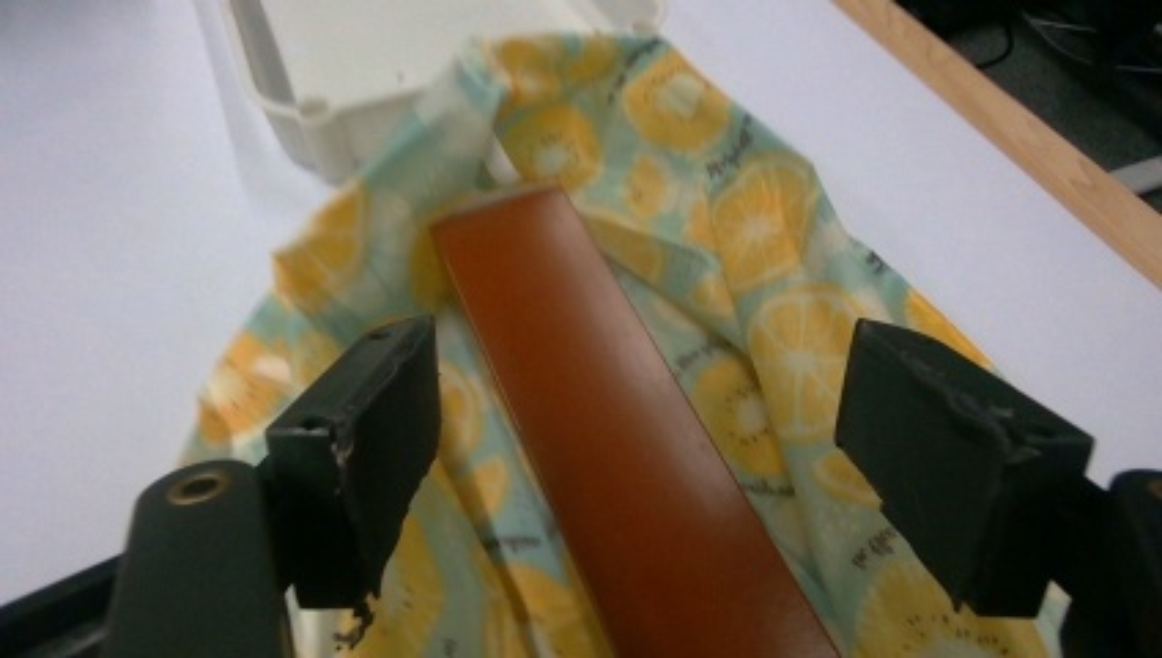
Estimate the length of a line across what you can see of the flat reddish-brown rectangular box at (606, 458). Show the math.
True size ≈ 4.7 cm
Edges: (547, 493), (691, 409)
Apparent size = √((691 − 547)² + (493 − 409)²) = 167 px
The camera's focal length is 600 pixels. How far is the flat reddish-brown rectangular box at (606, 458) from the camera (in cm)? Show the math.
Depth = focal length × true size / apparent size = 600 × 4.7 / 167 = 16.9 cm
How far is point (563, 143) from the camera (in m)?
0.25
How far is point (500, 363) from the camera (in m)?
0.17
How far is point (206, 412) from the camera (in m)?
0.21
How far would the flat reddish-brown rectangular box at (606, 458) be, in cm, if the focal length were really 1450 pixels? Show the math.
Depth = focal length × true size / apparent size = 1450 × 4.7 / 167 = 40.8 cm
